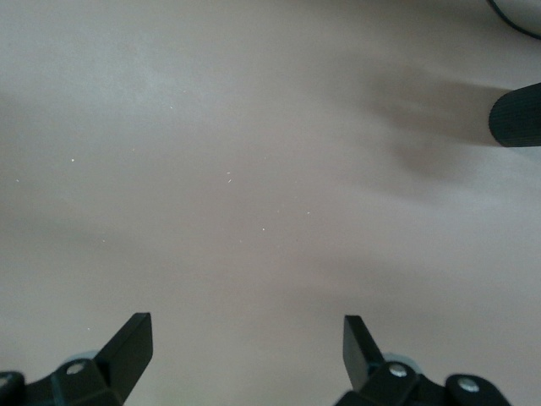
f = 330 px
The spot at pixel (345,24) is 0.000 m above the table.
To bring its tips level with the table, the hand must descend 0.411 m.
